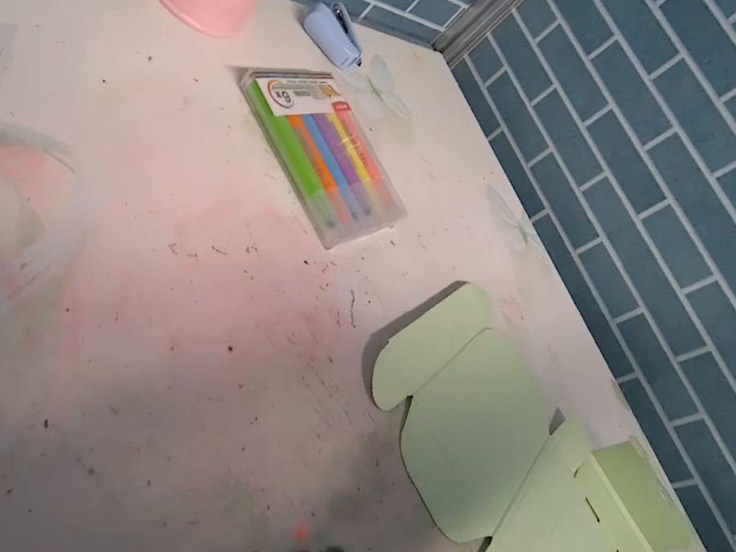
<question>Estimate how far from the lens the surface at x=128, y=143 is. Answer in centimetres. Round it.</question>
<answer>Roughly 31 centimetres.</answer>
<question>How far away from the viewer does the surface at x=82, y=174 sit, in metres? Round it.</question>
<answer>Roughly 0.28 metres.</answer>
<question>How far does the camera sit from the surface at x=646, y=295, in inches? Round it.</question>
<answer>Roughly 28 inches.</answer>
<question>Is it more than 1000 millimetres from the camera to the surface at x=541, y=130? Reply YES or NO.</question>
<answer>NO.</answer>
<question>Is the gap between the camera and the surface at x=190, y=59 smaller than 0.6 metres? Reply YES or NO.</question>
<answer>YES.</answer>
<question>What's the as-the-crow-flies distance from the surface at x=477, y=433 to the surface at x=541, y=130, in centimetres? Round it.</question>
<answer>Roughly 47 centimetres.</answer>
